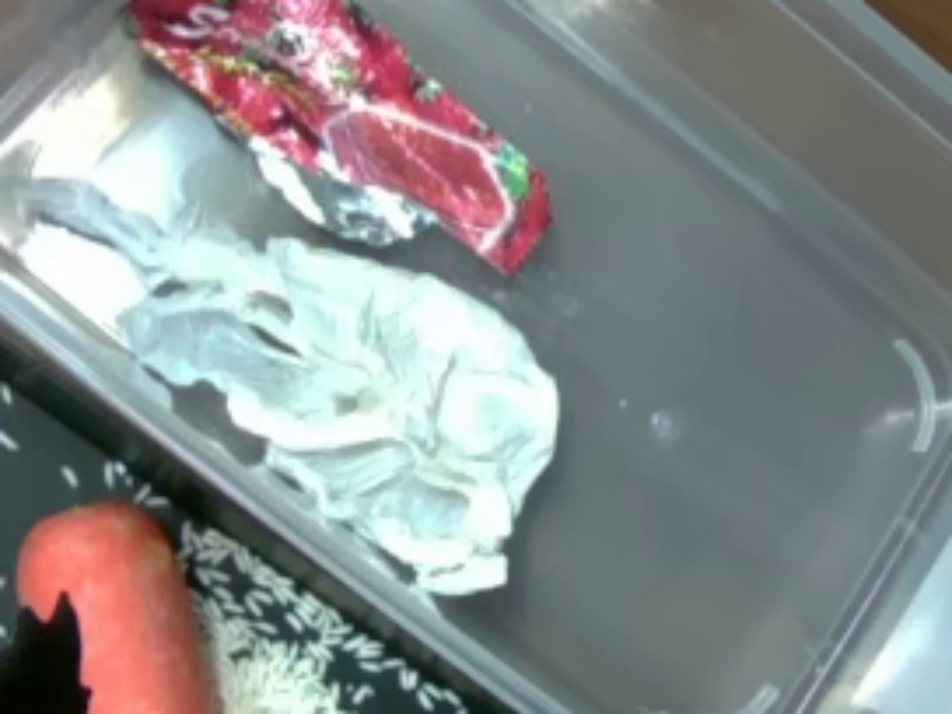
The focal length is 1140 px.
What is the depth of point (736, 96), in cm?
35.9
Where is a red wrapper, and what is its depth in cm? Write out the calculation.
Location: (250, 22)
Edge pixels: (298, 162), (402, 49)
Apparent size = sqrt((402 - 298)^2 + (162 - 49)^2) = 154 px
Physical size: about 4.8 cm
Distance = focal length * physical size / apparent size = 1140 * 4.8 / 154 = 35.5 cm
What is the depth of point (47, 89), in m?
0.33
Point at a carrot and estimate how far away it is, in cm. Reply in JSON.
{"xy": [92, 554], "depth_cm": 28.2}
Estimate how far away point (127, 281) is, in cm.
32.1
